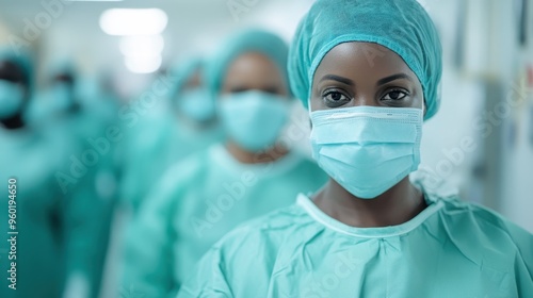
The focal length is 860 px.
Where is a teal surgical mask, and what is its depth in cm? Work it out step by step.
Location: (367, 146)
Edge pixels: (311, 146), (419, 146)
Size in the image = 419 - 311 = 108 px
Actual size: about 15.4 cm
Distance from the camera = focal length * actual size / size in the image = 860 * 15.4 / 108 = 122.6 cm
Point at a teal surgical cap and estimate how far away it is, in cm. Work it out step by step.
Location: (245, 47)
Edge pixels: (206, 69), (283, 40)
Size in the image = sqrt((283 - 206)^2 + (69 - 40)^2) = 82 px
Actual size: about 15.5 cm
Distance from the camera = focal length * actual size / size in the image = 860 * 15.5 / 82 = 162.6 cm
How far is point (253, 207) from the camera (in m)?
1.593
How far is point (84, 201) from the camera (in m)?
1.705
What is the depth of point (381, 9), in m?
1.231
